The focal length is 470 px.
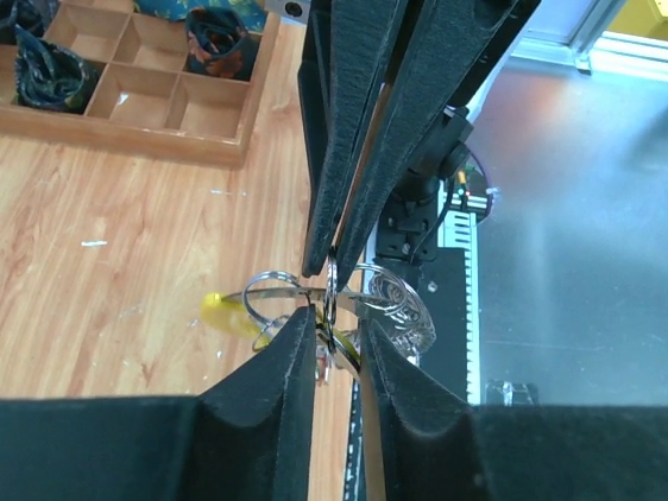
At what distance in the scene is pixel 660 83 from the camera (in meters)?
0.70

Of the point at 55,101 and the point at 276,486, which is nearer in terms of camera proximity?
the point at 276,486

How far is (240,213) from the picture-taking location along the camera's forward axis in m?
0.54

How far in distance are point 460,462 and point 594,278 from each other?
1.947 feet

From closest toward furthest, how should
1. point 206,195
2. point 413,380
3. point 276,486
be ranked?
point 276,486 < point 413,380 < point 206,195

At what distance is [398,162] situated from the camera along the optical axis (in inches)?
4.64

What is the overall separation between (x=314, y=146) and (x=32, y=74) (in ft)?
1.69

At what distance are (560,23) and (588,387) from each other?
1.732 ft

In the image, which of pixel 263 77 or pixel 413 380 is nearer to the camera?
pixel 413 380

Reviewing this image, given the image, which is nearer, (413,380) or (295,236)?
(413,380)

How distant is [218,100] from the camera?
0.58 m

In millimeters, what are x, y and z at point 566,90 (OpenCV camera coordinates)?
(339, -233, 674)

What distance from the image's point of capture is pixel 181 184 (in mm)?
547

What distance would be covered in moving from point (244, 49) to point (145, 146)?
0.16 metres

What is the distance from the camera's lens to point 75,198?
20.75 inches

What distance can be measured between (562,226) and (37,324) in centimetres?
60.2

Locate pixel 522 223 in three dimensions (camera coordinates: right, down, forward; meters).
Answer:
(0.232, -0.033, 0.568)

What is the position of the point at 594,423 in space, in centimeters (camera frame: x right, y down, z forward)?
(1.9, 1.3, 3.3)

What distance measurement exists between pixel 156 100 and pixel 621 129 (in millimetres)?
633

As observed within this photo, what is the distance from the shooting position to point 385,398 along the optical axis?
0.264 feet

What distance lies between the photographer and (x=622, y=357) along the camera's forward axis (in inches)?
19.85

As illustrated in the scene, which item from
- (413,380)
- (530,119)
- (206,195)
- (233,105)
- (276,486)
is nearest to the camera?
(276,486)

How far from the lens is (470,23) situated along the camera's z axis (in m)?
0.10
